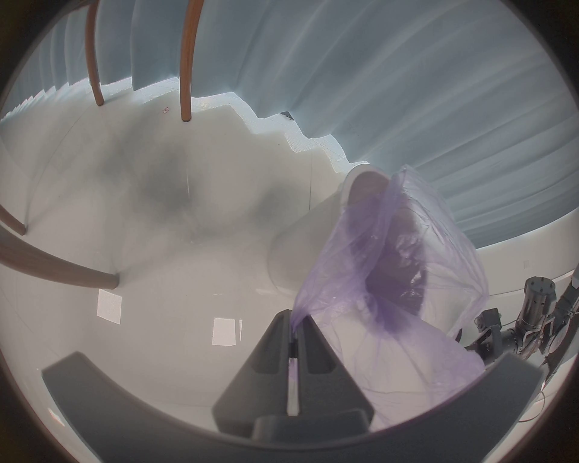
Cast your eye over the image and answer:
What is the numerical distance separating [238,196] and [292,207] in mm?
141

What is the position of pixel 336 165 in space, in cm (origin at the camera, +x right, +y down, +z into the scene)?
(18.1, -26.1, 56.6)

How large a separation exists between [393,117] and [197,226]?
1.950ft

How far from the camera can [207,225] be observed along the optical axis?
0.296 meters

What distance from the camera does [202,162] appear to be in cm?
31.9

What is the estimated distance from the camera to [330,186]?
516 mm

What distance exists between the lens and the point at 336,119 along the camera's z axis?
1.438 feet

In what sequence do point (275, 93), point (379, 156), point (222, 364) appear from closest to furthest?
point (222, 364)
point (275, 93)
point (379, 156)

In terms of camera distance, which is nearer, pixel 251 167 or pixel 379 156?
pixel 251 167

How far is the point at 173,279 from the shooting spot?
0.797 ft

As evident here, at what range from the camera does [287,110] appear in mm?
433

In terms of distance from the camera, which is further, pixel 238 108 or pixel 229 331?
pixel 238 108

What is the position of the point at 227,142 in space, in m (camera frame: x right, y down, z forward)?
(-0.167, -0.239, 0.364)

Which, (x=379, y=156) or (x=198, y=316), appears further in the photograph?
(x=379, y=156)

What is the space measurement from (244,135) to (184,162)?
0.626 feet

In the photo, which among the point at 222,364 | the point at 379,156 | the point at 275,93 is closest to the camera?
the point at 222,364

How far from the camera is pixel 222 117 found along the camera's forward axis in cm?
37.7

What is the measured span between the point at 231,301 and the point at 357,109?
2.120 ft

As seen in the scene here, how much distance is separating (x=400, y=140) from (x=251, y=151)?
548mm

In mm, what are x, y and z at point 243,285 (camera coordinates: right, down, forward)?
(-94, 109, 301)

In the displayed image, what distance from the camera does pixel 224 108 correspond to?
387 mm

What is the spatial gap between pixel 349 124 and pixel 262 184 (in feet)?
1.238

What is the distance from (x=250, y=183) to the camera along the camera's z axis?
1.206 ft
